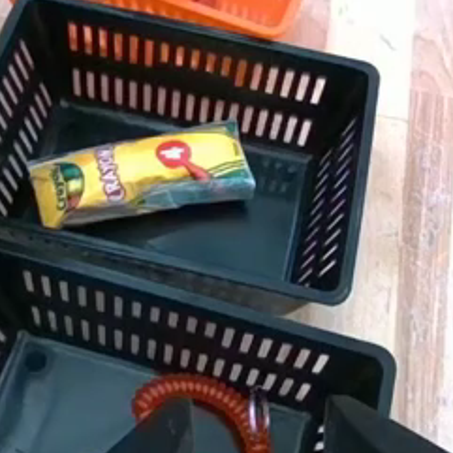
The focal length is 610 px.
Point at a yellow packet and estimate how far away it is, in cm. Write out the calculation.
Location: (168, 171)
Opposite edges: (34, 190), (244, 159)
Apparent size = √((244 − 34)² + (190 − 159)²) = 212 px
Real size ≈ 9.1 cm
Depth = focal length × real size ÷ apparent size = 610 × 9.1 ÷ 212 = 26.2 cm
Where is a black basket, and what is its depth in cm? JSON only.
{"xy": [102, 76], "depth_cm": 28.1}
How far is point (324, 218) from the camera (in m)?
0.254
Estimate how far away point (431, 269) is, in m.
0.281
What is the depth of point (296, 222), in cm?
28.2
